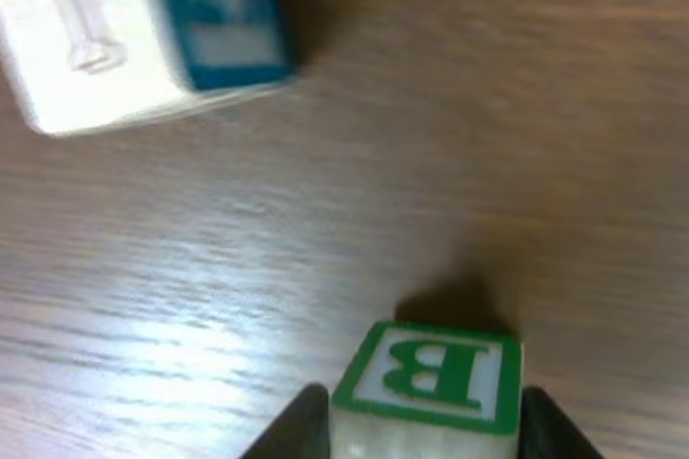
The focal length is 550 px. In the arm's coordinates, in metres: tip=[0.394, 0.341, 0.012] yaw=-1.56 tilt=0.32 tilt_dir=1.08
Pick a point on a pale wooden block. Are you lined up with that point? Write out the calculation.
Pale wooden block: at (429, 391)
Where the gripper would land: (421, 415)
Offset right in the image ≈ 0.003 m
Offset up in the image ≈ 0.009 m
Image right, in the arm's axes = (cos(yaw), sin(yaw)) = (cos(-1.56), sin(-1.56)) = (0.011, -1.000)
Image up, in the arm's axes = (-sin(yaw), cos(yaw)) = (1.000, 0.011)
Move = offset right × image right + offset up × image up = 0.003 × (0.011, -1.000) + 0.009 × (1.000, 0.011) = (0.009, -0.003) m
Target = tip + move = (0.394, 0.341) + (0.009, -0.003) = (0.403, 0.338) m
Distance to move = √(0.009² + (-0.003)²) = 0.009 m
Lined up (within 0.02 m)? 0.009 < 0.02, so yes
